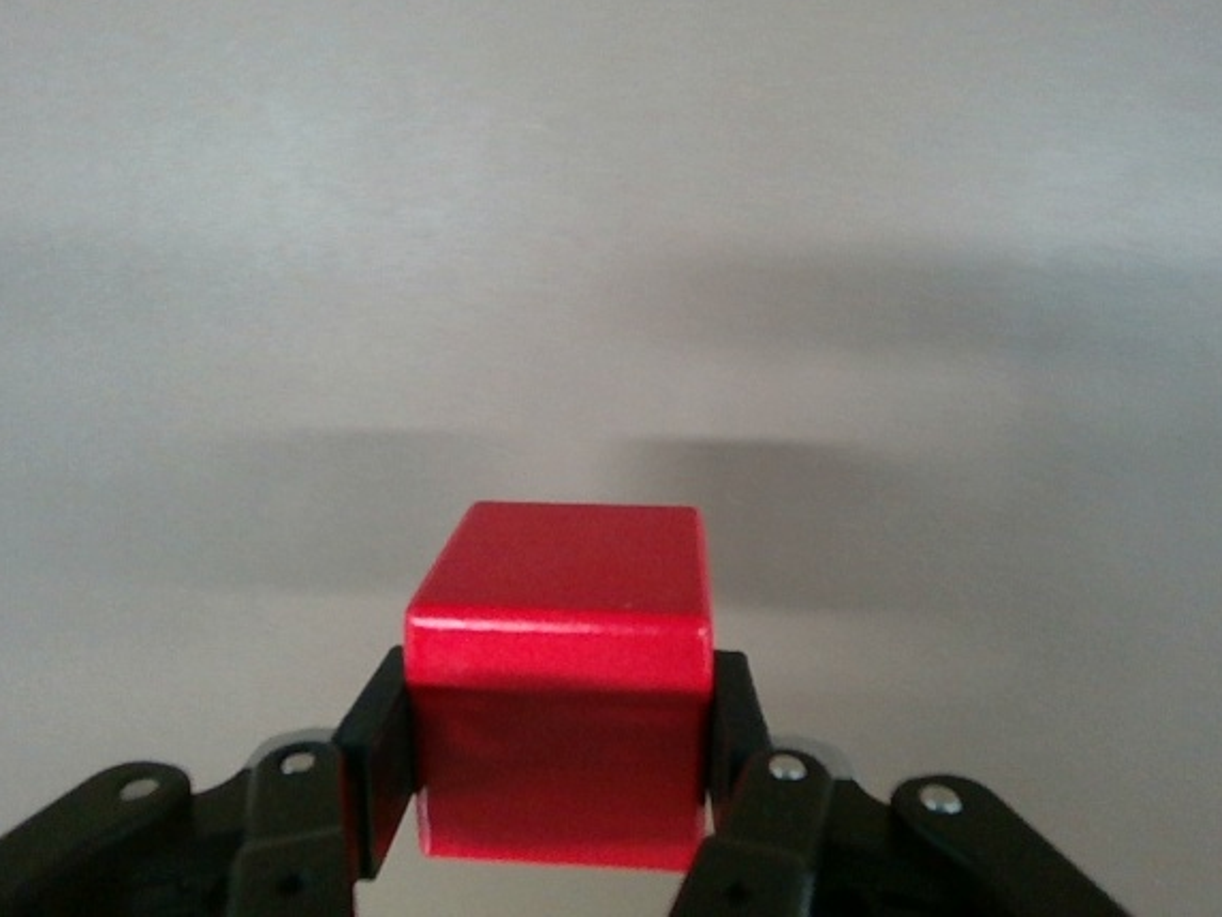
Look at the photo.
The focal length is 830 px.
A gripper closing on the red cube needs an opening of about 50mm.
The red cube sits 133mm from the camera.
